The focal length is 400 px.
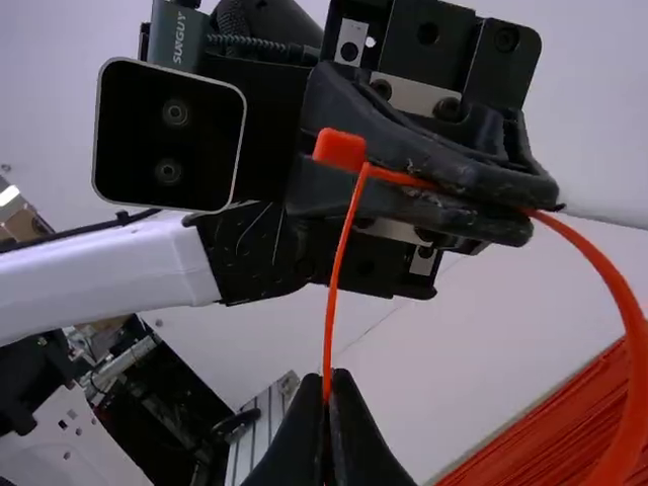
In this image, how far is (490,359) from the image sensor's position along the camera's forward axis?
0.567 meters

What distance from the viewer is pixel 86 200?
2.390ft

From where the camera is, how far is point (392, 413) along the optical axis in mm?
605

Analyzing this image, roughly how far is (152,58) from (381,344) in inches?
28.56

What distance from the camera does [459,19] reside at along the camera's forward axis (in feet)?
0.408

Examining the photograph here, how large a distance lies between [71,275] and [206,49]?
0.590ft

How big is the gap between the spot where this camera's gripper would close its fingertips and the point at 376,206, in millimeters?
47

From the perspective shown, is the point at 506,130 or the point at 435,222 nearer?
the point at 435,222

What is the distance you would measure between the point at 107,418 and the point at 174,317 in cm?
136.5

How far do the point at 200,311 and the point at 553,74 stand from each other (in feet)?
2.418

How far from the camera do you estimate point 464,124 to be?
114mm

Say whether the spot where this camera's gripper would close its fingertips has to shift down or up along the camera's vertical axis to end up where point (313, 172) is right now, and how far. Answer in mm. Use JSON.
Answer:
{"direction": "up", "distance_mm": 56}

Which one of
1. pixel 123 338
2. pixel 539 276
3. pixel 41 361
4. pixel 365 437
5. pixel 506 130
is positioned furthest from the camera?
pixel 123 338

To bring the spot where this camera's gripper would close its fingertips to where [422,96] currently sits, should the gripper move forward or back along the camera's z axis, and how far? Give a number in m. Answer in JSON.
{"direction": "forward", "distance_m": 0.022}

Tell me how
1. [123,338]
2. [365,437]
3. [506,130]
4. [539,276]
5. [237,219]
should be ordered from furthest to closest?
[123,338] → [539,276] → [237,219] → [506,130] → [365,437]

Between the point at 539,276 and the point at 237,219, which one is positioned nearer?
the point at 237,219

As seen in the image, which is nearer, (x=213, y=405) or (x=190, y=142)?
(x=190, y=142)

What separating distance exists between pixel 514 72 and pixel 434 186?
0.080m

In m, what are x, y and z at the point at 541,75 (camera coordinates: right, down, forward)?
(0.331, -0.264, 0.603)

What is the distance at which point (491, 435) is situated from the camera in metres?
0.467

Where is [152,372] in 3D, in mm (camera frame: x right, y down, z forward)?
(-785, 565, 1793)

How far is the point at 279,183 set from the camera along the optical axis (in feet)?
0.492

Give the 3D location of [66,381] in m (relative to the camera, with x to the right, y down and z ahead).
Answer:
(-0.211, 0.109, 0.320)

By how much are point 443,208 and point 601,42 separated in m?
0.581

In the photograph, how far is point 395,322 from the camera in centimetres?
81.3

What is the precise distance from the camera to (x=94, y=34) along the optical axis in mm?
671

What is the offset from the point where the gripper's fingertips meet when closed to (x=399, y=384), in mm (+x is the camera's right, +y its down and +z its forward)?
(121, 189, 556)
